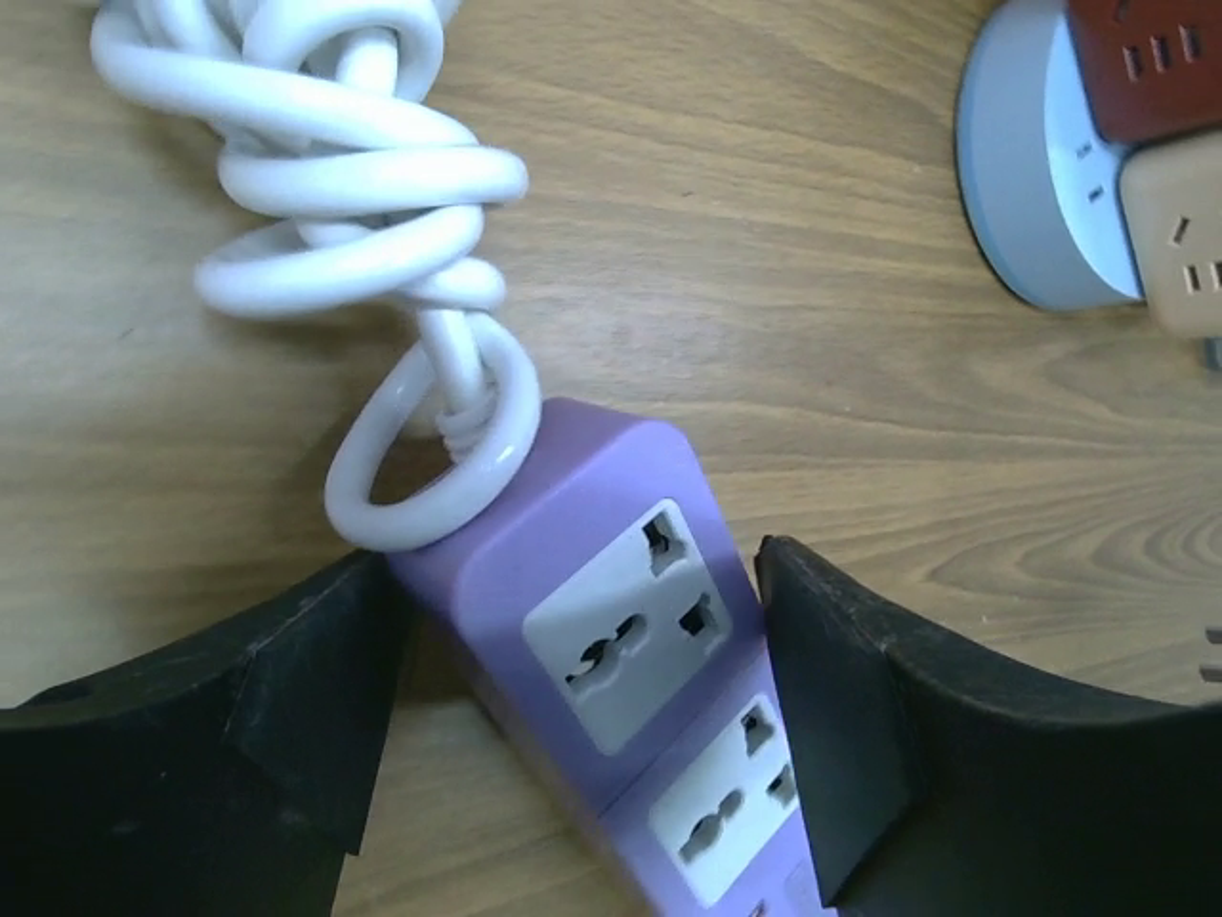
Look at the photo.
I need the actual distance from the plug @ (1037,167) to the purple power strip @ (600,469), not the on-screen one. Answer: 16.5 centimetres
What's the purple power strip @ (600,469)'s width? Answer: 4.9 centimetres
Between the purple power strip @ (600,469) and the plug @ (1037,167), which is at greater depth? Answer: the plug
